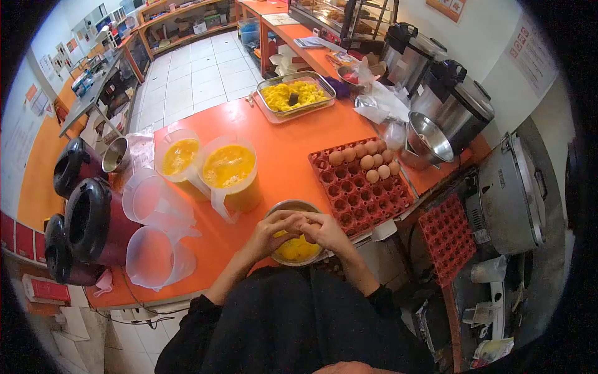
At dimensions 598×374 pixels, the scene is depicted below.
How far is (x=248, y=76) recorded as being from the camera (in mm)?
2065

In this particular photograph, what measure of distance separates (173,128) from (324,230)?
1.011 metres

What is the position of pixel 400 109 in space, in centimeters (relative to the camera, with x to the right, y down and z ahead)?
(51.1, -34.8, 70.7)

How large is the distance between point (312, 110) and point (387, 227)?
0.526 m

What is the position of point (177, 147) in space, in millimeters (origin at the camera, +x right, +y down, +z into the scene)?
(-291, -101, 435)

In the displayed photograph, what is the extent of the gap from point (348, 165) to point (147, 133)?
2.719 feet

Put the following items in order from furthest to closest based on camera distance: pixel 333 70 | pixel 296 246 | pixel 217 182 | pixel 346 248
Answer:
pixel 333 70
pixel 296 246
pixel 217 182
pixel 346 248

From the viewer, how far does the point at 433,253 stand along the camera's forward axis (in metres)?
0.502

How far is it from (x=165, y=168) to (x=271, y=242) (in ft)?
1.015

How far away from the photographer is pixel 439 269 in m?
0.486

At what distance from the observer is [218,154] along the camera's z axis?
41.8cm

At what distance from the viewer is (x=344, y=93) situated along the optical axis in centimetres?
77.9

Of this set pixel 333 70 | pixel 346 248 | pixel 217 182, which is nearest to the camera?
pixel 346 248

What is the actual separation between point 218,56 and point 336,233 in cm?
314.3

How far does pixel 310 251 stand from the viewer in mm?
500

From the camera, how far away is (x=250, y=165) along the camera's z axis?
42.1 centimetres

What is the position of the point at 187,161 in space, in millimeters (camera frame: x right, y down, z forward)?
(-246, -60, 422)

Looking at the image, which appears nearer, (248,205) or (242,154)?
(242,154)

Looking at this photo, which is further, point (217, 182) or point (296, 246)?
point (296, 246)

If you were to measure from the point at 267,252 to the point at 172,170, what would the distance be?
295 millimetres

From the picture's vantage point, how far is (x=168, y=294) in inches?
17.72

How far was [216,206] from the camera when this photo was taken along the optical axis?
1.193ft
